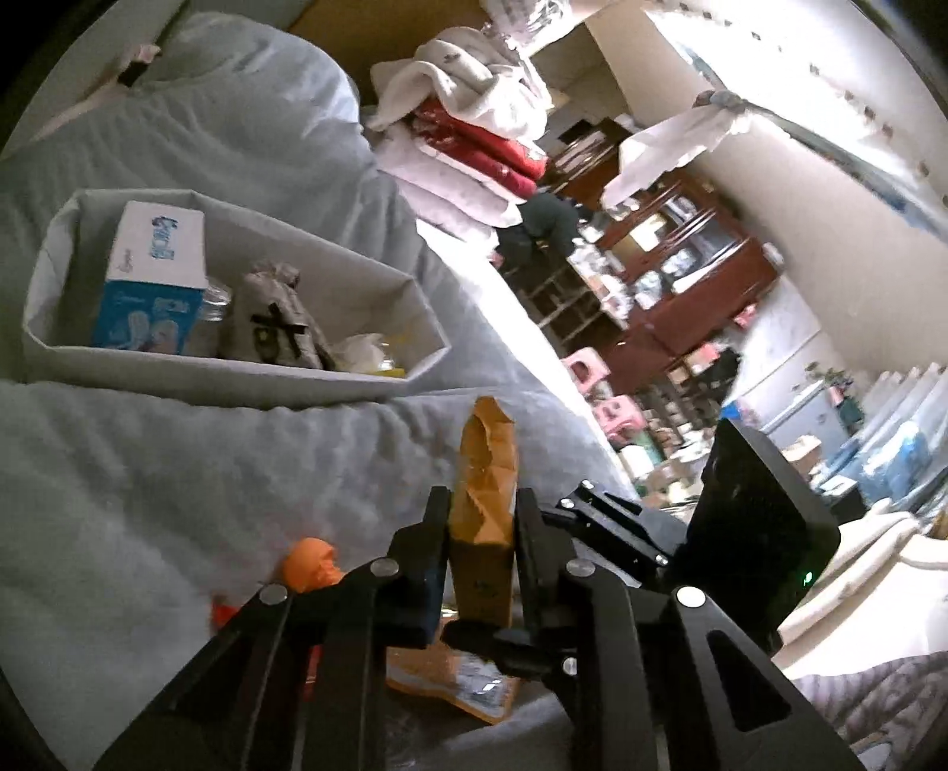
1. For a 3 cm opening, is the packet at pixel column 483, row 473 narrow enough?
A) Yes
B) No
A
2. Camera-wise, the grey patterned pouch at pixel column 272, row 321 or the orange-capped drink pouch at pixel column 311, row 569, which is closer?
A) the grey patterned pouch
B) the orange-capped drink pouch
B
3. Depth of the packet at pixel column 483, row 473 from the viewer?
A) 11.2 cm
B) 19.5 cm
A
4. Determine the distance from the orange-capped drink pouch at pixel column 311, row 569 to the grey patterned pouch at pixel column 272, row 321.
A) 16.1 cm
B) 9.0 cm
A
